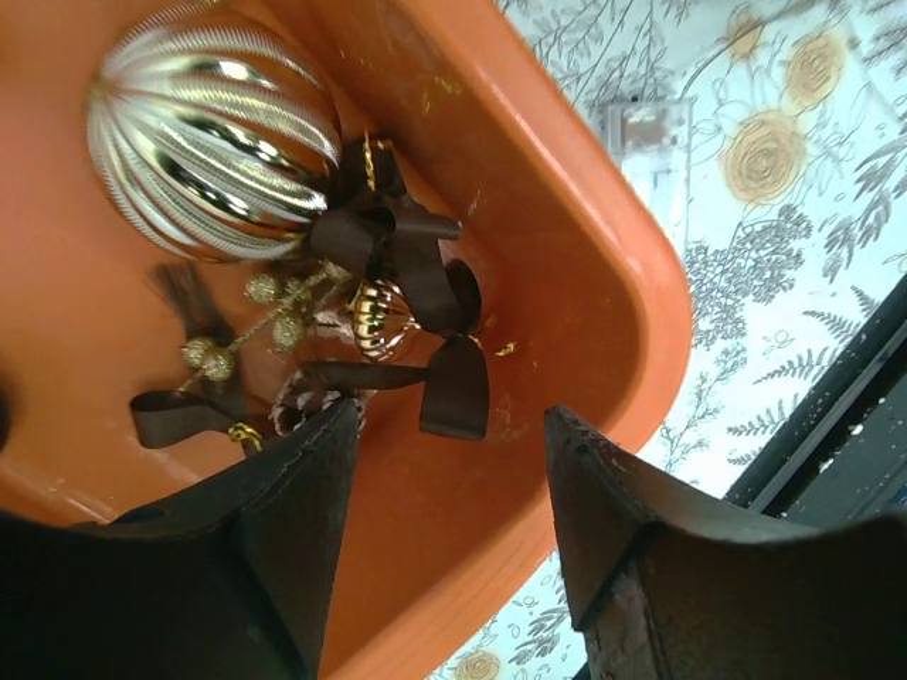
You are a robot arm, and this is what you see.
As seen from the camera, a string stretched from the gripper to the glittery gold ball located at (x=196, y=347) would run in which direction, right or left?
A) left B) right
A) left
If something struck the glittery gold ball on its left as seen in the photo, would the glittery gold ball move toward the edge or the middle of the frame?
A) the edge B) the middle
B) the middle
